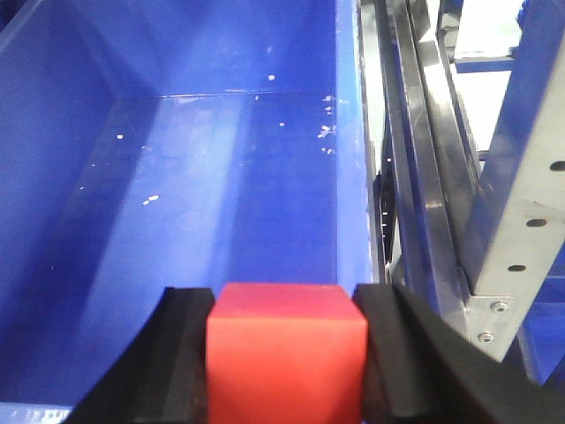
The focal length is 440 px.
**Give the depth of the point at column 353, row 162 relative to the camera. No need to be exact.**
29 centimeters.

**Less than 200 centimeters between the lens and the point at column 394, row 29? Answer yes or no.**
Yes.

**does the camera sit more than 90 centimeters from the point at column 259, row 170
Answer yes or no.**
No.

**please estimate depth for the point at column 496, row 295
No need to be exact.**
36 centimeters.

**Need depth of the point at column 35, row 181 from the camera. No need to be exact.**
46 centimeters.

